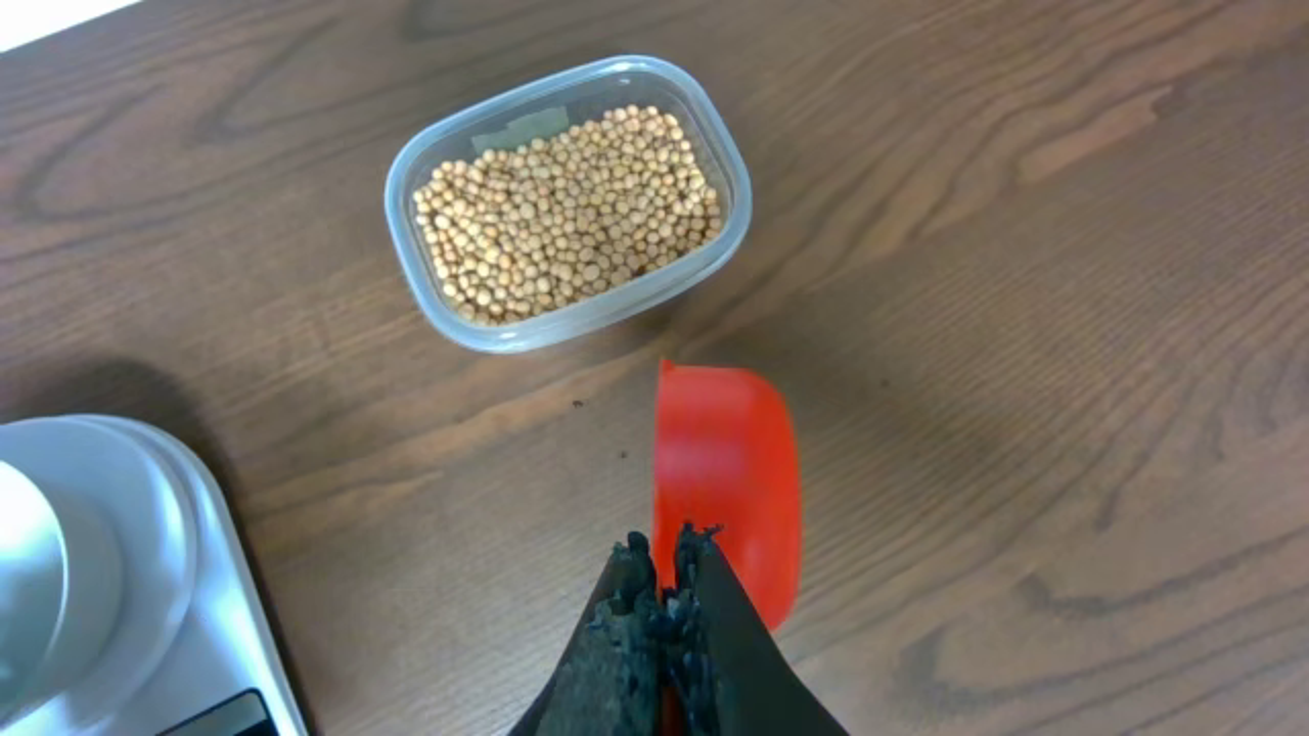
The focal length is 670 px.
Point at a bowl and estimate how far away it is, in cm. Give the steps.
Position in the image: (565, 101)
Edge pixels: (405, 271), (728, 137)
Span in pixels = √((728 − 405)² + (271 − 137)²) = 350 px
Real span ≈ 15.8 cm
Depth = focal length × real span ÷ span in pixels = 670 × 15.8 ÷ 350 = 30.2 cm
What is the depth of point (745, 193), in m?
0.30
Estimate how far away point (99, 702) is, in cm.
27.7
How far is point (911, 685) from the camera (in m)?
0.32
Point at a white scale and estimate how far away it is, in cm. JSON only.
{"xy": [185, 677], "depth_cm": 29.5}
